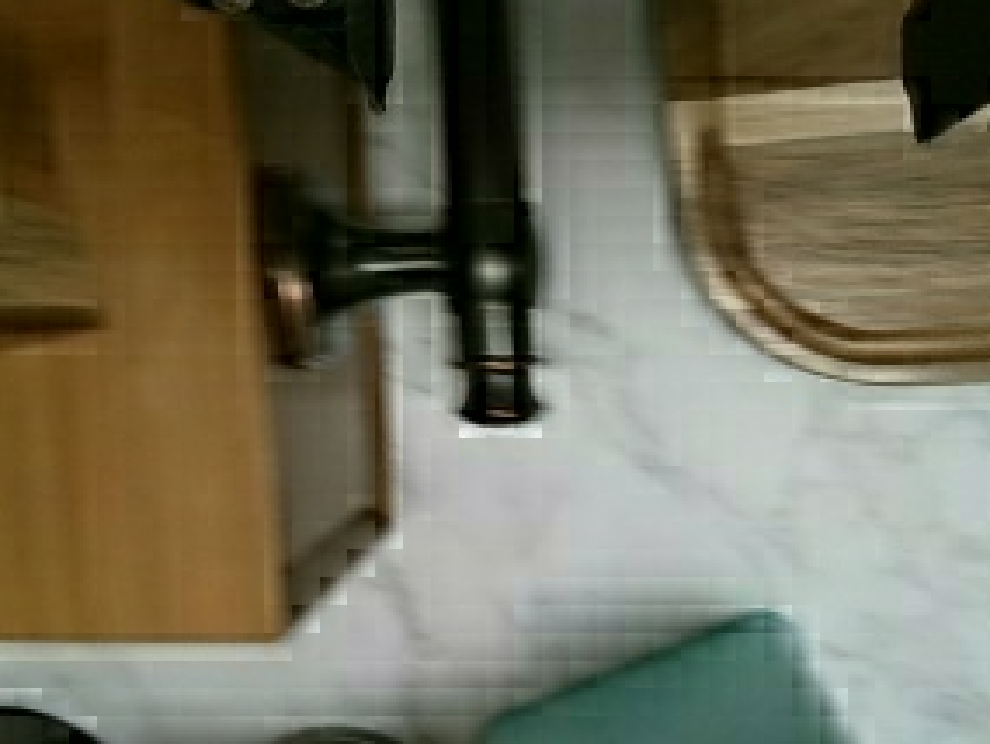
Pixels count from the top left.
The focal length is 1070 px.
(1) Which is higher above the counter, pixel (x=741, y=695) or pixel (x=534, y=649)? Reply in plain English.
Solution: Pixel (x=741, y=695) is higher.
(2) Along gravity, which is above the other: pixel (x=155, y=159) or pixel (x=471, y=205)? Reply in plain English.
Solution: Pixel (x=155, y=159) is higher.
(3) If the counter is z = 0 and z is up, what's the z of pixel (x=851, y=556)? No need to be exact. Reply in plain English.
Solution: Its height is 0 centimeters.
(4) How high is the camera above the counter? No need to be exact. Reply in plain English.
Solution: It's 35 centimeters up.
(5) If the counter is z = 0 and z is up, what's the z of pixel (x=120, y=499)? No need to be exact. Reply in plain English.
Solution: Its height is 13 centimeters.
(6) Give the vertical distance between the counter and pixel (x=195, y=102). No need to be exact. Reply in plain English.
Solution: Its height is 13 centimeters.
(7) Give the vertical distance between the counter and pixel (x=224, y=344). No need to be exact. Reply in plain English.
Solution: It's 13 centimeters up.
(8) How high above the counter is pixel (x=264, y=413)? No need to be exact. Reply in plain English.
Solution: It's 12 centimeters up.
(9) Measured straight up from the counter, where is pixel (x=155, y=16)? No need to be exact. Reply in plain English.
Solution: It's 13 centimeters up.
